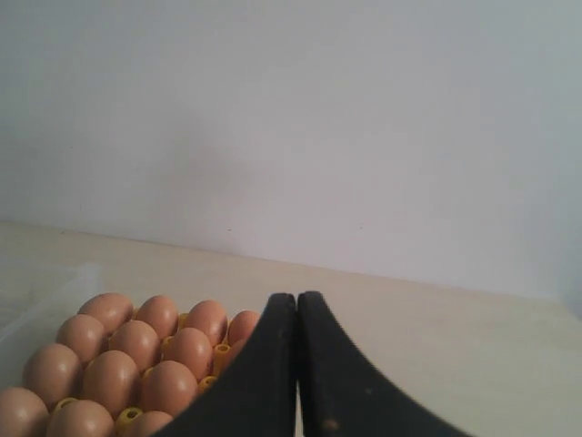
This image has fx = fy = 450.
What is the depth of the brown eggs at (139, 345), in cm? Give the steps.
True size ~ 4.3 cm
Edge pixels: (118, 329), (158, 359)
Apparent size = sqrt((158 - 118)**2 + (359 - 329)**2) = 50 px
Distance from the camera = focal length * true size / apparent size = 450 * 4.3 / 50 = 38.7 cm
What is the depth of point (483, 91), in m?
0.627
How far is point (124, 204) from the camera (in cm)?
72.7
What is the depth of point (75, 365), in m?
0.355
